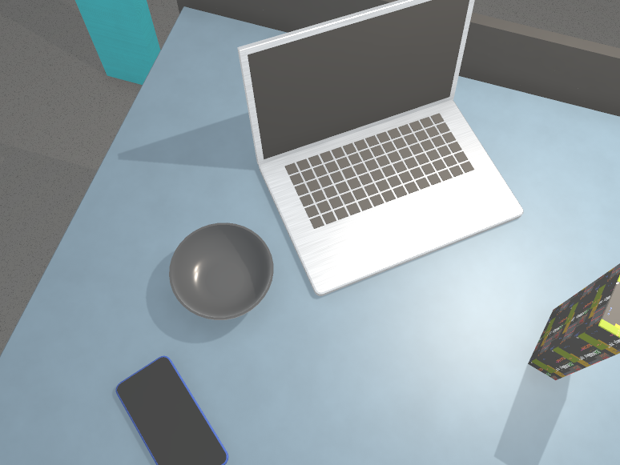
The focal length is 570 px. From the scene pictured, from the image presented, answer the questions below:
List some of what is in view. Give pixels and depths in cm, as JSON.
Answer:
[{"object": "box", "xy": [588, 326], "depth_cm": 60.9}, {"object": "laptop", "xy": [372, 138], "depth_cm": 87.5}, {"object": "bowl", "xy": [221, 271], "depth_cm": 78.5}, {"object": "phone", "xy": [171, 420], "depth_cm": 69.7}]

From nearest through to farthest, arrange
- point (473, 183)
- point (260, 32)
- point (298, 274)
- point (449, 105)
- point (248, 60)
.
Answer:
point (248, 60) → point (298, 274) → point (473, 183) → point (449, 105) → point (260, 32)

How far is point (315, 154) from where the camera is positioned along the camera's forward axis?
33.87 inches

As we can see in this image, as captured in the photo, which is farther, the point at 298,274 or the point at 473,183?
the point at 473,183

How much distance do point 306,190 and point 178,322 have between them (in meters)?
0.260

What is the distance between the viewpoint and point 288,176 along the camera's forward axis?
843 mm

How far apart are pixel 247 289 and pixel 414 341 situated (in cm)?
23.5

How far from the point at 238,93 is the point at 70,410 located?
52.4 cm

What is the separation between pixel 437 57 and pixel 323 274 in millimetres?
356

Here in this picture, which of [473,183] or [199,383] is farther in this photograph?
[473,183]

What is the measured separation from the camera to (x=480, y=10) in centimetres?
217.6

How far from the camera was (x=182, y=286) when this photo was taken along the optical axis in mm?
756

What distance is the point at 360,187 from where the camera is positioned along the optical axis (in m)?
0.840

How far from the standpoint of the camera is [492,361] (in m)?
0.751

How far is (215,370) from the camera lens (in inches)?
28.85

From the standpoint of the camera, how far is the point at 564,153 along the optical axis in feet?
2.931

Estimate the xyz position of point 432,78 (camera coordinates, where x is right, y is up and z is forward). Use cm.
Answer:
(18.3, 23.1, 85.6)

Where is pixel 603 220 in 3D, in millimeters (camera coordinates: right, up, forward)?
(435, 18, 846)
